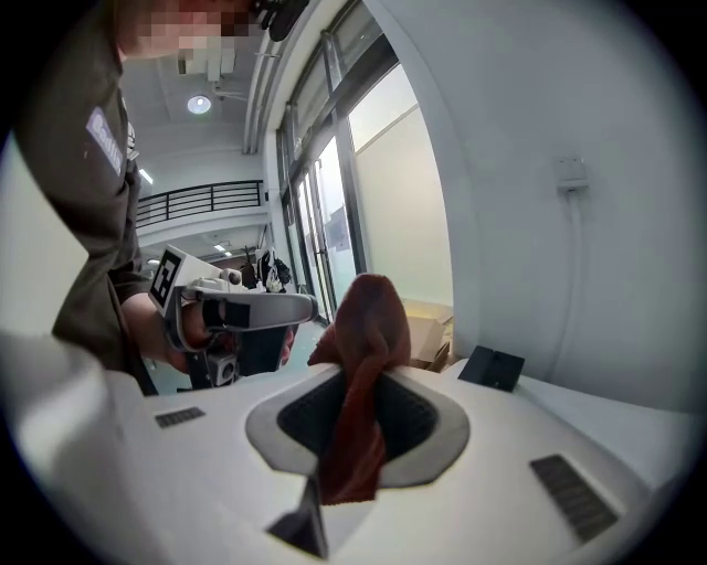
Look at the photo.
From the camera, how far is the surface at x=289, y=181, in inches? 95.5 inches, roughly.
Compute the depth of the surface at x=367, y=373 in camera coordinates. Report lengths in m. 0.090 meters from the camera.
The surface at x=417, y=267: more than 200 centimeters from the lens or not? Nope.
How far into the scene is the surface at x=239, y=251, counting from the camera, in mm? Depth: 4432 millimeters.
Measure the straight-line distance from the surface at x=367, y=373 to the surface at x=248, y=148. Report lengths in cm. Around 558.5 centimeters, point to point.
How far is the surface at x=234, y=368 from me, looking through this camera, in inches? Looks like 5.5 inches.
